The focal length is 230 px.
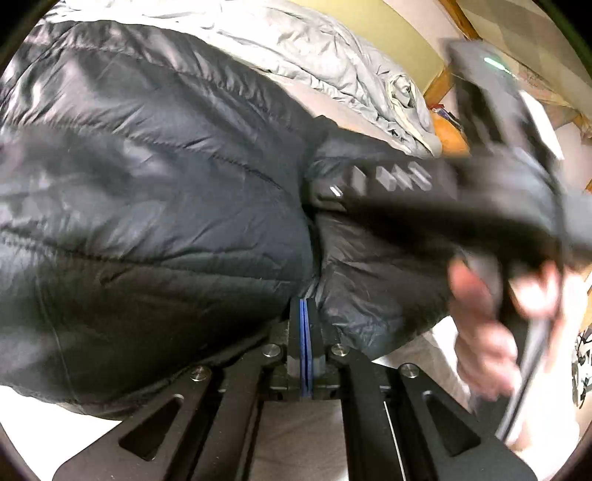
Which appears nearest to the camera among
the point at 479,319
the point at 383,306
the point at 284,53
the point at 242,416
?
the point at 242,416

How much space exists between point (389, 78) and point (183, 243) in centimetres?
88.7

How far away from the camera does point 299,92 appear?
44.8cm

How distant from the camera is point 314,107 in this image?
42.2cm

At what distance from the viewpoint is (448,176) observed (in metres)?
0.06

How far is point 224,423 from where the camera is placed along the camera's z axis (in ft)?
0.13

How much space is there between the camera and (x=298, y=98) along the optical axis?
41.1 centimetres

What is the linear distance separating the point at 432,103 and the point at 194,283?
60.29 inches

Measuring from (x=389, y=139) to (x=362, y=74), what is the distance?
271mm

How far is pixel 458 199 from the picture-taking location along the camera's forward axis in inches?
2.37

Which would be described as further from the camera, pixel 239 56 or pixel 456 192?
pixel 239 56

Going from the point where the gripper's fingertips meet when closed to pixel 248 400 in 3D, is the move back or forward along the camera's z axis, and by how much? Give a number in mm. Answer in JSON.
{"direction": "back", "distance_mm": 82}

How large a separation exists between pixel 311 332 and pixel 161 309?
5.4 cm

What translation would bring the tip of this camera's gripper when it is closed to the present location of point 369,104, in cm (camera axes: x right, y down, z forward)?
(27.5, -55.8, 55.3)

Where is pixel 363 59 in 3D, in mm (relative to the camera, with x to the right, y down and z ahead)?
(252, -687, 594)

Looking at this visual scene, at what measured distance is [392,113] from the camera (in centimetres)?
69.0

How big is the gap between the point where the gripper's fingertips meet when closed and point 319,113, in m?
0.42

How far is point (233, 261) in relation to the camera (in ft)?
0.28

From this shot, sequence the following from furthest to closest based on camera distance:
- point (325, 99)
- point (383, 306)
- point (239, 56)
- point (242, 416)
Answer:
point (325, 99)
point (239, 56)
point (383, 306)
point (242, 416)

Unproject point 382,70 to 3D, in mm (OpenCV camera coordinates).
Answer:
(338, -674, 626)

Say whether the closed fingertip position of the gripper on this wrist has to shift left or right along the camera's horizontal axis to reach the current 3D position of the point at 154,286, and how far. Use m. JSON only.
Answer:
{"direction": "left", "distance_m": 0.044}

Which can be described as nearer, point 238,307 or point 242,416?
point 242,416

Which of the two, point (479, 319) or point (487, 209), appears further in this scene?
point (479, 319)

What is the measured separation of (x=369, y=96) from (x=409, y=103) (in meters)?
0.17

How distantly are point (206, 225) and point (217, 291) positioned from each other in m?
0.02

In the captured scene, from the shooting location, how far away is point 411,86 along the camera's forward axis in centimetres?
60.7

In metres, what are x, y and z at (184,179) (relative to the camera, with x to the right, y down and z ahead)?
(-0.041, -0.025, 0.075)
